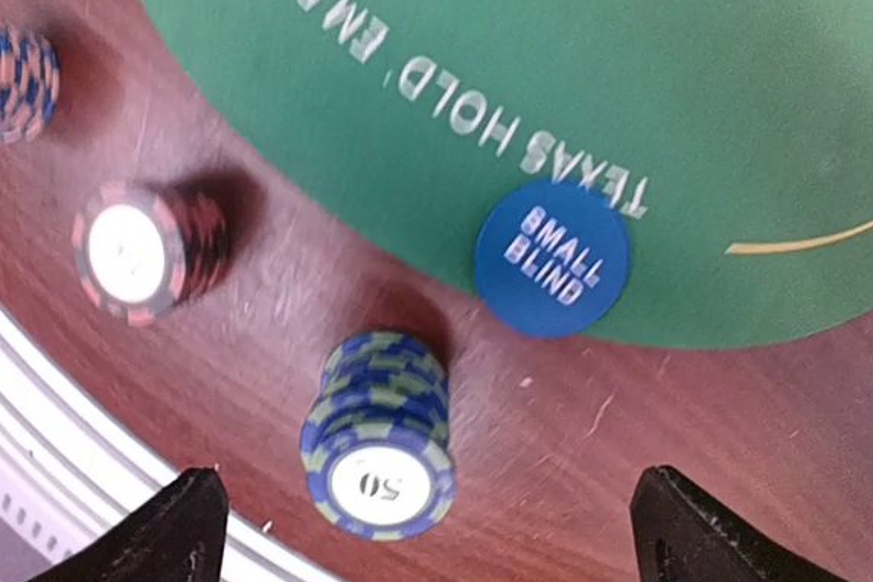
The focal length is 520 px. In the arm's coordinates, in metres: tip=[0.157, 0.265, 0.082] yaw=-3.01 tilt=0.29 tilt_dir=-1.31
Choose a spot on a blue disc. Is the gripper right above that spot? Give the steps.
Blue disc: at (552, 249)
Spot straight below the gripper: (435, 423)
Gap right in the image ≈ 0.035 m
Gap up in the image ≈ 0.041 m
Image right, in the arm's axes = (cos(yaw), sin(yaw)) = (cos(-3.01), sin(-3.01)) = (-0.991, -0.131)
Image up, in the arm's axes = (-sin(yaw), cos(yaw)) = (0.131, -0.991)
Move = gap right × image right + gap up × image up = 0.035 × (-0.991, -0.131) + 0.041 × (0.131, -0.991) = (-0.029, -0.045) m
Goal = tip + move = (0.157, 0.265) + (-0.029, -0.045) = (0.128, 0.220) m
Length of the move = √((-0.029)² + (-0.045)²) = 0.054 m
Lined up (within 0.02 m)? 0.054 ≥ 0.02, so no
